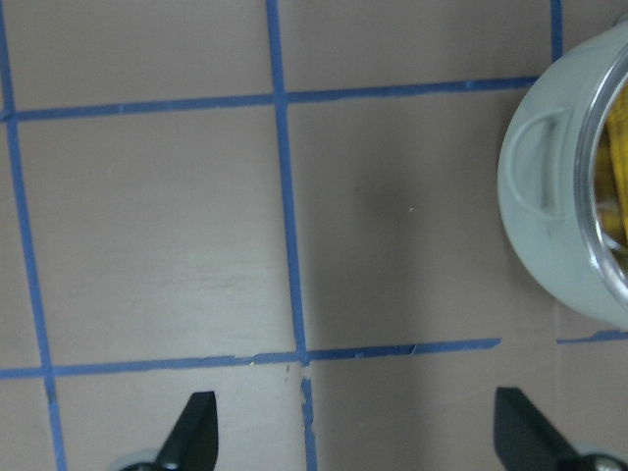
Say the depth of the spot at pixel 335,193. It's about 42.1 centimeters away.
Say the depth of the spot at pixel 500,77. It's about 40.7 centimeters away.
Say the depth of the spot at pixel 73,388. It's about 44.5 centimeters away.
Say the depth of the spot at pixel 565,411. It's about 44.6 centimeters away.
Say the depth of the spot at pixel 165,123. It's about 41.3 centimeters away.
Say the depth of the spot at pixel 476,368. It's about 44.1 centimeters away.
